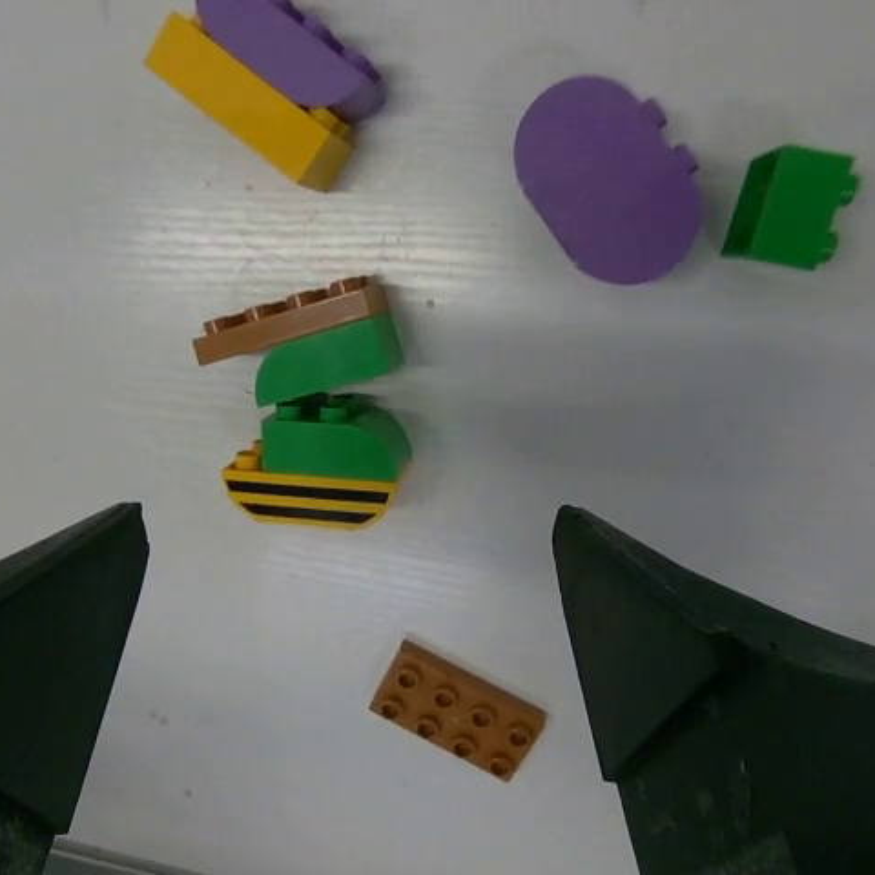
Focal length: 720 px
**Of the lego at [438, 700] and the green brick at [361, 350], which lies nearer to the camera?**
the green brick

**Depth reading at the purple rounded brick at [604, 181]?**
about 8 in

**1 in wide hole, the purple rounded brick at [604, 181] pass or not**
no

